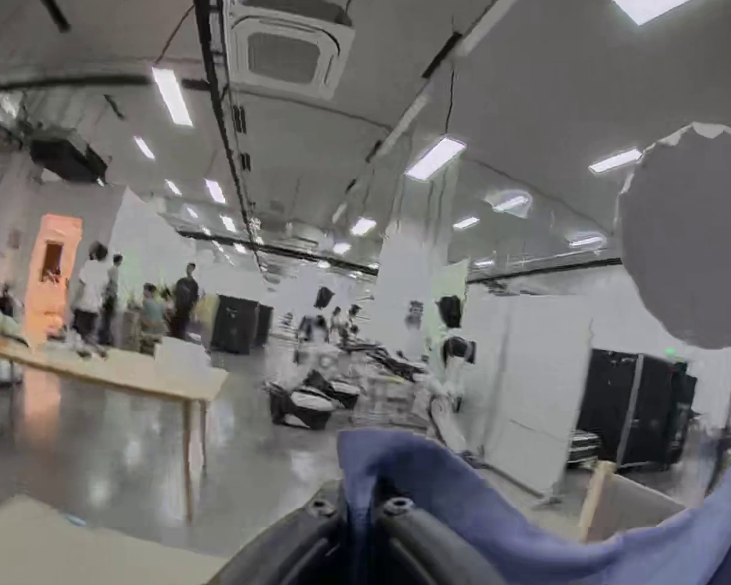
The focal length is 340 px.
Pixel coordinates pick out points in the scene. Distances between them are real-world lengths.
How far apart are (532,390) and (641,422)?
1.937 metres

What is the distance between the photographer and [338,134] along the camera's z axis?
22.117 ft

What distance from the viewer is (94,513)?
1.157 meters

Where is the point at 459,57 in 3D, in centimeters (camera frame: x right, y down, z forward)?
(102.1, -259.3, 314.7)

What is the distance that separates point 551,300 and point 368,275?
572.6 centimetres

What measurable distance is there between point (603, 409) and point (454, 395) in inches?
104.21

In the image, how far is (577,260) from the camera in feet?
24.872

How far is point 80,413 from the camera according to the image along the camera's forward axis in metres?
2.296

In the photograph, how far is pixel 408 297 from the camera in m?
5.971

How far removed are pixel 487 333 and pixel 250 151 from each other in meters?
7.159

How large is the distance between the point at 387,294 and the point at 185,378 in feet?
15.242

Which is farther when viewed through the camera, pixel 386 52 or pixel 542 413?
pixel 386 52

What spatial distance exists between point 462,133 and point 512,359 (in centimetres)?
466.0

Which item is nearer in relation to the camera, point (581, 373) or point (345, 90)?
point (581, 373)

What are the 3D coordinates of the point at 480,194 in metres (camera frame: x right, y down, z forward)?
(2.700, -2.347, 7.685)

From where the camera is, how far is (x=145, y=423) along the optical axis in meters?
2.576

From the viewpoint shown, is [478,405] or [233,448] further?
[478,405]

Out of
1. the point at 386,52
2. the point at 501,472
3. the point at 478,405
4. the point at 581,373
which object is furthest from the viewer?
the point at 386,52

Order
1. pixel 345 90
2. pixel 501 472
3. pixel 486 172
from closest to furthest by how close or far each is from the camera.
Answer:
pixel 501 472 < pixel 345 90 < pixel 486 172

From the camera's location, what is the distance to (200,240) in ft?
25.325

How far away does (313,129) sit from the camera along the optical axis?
262.69 inches

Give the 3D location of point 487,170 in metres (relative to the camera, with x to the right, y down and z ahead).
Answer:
(2.659, -2.740, 7.032)

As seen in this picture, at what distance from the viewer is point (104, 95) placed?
527.0 centimetres
